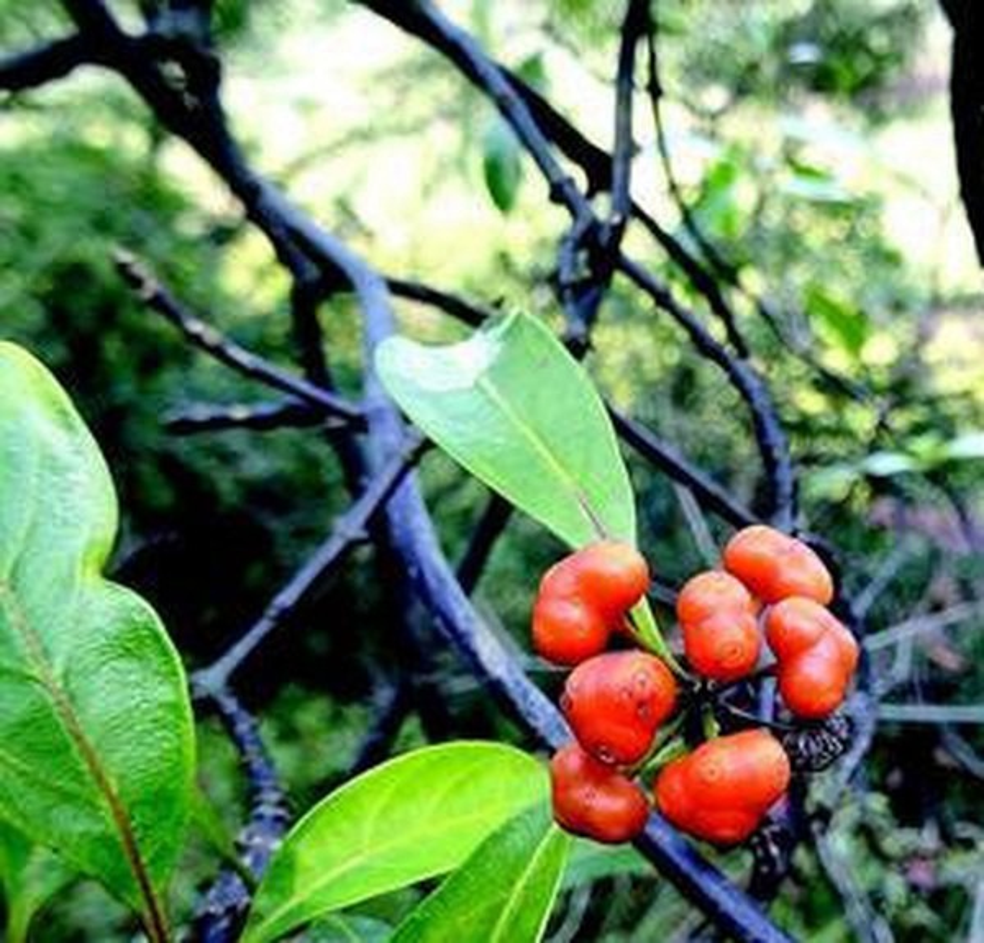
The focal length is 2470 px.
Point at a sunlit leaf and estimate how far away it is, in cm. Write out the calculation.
Position in the image: (520, 423)
Opposite edges: (392, 338), (632, 519)
Apparent size = sqrt((632 - 392)^2 + (519 - 338)^2) = 301 px
Physical size: about 2.4 cm
Depth = focal length * physical size / apparent size = 2470 * 2.4 / 301 = 19.7 cm
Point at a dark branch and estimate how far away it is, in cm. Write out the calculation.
Position in the image: (317, 566)
Opposite edges: (205, 691), (422, 441)
Apparent size = sqrt((422 - 205)^2 + (691 - 441)^2) = 331 px
Physical size: about 2.8 cm
Depth = focal length * physical size / apparent size = 2470 * 2.8 / 331 = 20.9 cm
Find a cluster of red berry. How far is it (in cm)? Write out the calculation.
Position in the image: (651, 694)
Opposite edges: (556, 809), (815, 556)
Apparent size = sqrt((815 - 556)^2 + (809 - 556)^2) = 362 px
Physical size: about 2.6 cm
Depth = focal length * physical size / apparent size = 2470 * 2.6 / 362 = 17.7 cm
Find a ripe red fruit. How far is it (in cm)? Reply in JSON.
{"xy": [724, 786], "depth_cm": 16.9}
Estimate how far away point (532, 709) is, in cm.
18.9
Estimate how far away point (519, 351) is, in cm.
20.0
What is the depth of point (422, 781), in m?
0.19
